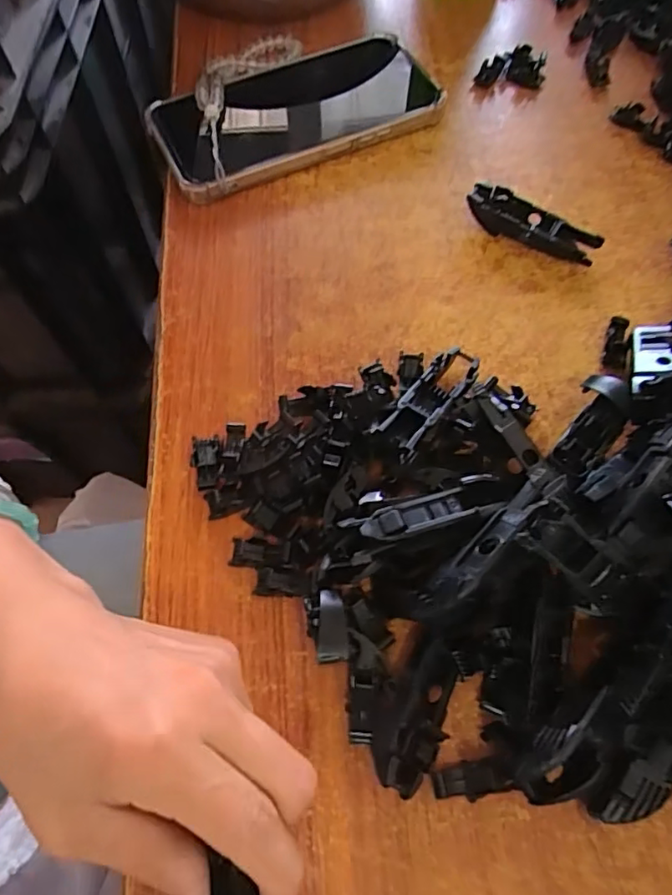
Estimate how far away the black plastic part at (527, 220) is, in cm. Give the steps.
Edges: (466, 197), (591, 262)
True span ~ 7.5 cm
Apparent span = sqrt((591 - 466)**2 + (262 - 197)**2) = 141 px
Focal length ~ 590 px
Distance = focal length * true span / apparent span = 590 * 7.5 / 141 = 31.4 cm
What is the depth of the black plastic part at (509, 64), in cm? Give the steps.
Edges: (474, 77), (545, 78)
True span ~ 4.5 cm
Apparent span = sqrt((545 - 474)**2 + (78 - 77)**2) = 71 px
Distance = focal length * true span / apparent span = 590 * 4.5 / 71 = 37.4 cm
